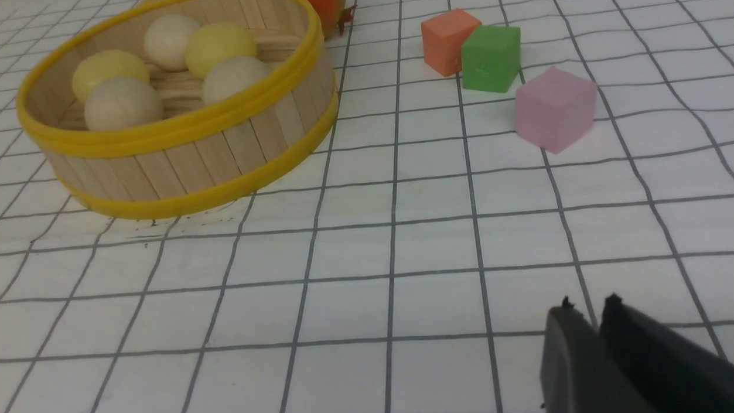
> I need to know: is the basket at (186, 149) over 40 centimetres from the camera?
no
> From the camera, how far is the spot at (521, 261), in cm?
27.4 centimetres
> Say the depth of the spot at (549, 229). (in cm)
28.7 centimetres
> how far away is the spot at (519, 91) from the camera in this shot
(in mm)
329 millimetres
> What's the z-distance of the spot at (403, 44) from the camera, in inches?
18.6 inches
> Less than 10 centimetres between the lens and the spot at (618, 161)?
no
